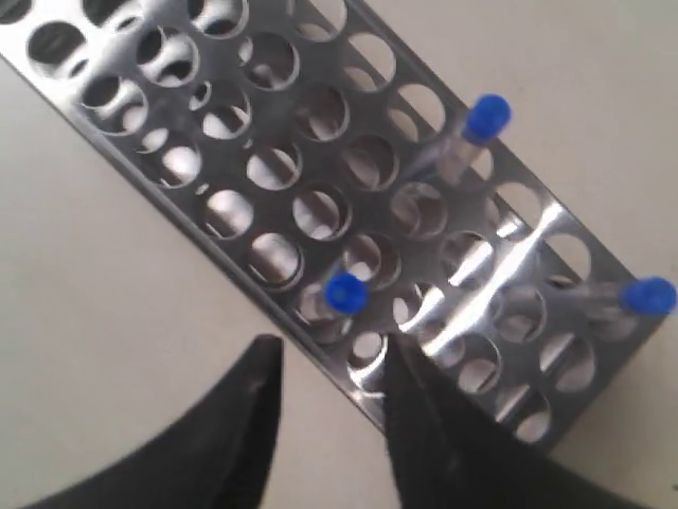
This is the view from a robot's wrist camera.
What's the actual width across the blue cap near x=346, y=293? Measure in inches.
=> roughly 0.5 inches
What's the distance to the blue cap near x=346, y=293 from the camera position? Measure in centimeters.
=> roughly 15.7 centimeters
